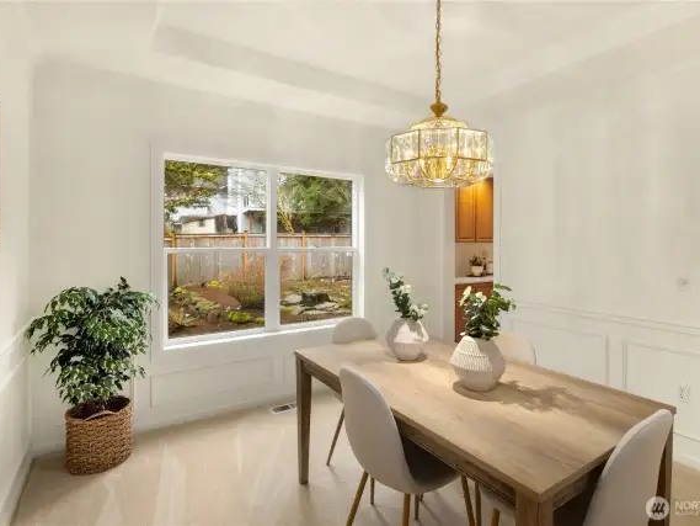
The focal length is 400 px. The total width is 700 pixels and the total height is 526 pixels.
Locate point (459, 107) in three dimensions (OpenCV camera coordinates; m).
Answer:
(0.94, -1.33, 3.41)

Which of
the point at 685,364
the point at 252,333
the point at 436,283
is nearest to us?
the point at 685,364

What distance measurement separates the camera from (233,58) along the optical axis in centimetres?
265

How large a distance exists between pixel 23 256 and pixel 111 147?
0.88 meters

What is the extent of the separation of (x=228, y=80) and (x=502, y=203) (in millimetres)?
2485

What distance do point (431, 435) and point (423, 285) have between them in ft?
9.78

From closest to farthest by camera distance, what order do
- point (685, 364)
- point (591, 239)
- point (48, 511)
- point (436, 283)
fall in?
1. point (48, 511)
2. point (685, 364)
3. point (591, 239)
4. point (436, 283)

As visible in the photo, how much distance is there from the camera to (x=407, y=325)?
210 centimetres

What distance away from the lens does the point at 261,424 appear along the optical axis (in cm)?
302

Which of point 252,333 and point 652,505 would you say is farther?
point 252,333

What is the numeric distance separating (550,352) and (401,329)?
1.85 metres

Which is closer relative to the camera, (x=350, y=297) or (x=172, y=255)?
(x=172, y=255)

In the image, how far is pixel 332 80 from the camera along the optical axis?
9.94ft

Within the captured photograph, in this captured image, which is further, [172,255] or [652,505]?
[172,255]

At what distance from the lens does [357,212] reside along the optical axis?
3946 mm

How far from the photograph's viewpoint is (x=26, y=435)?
8.17ft

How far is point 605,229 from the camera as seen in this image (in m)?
2.84

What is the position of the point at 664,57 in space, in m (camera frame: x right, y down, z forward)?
(1.90, -1.24, 2.36)

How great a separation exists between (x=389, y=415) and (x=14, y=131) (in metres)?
2.33

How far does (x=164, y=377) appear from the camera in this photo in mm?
3025

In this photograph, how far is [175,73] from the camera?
2.77 meters

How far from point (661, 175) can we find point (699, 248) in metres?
0.51

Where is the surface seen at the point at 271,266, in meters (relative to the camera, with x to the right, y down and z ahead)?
(-0.68, 0.03, 3.53)
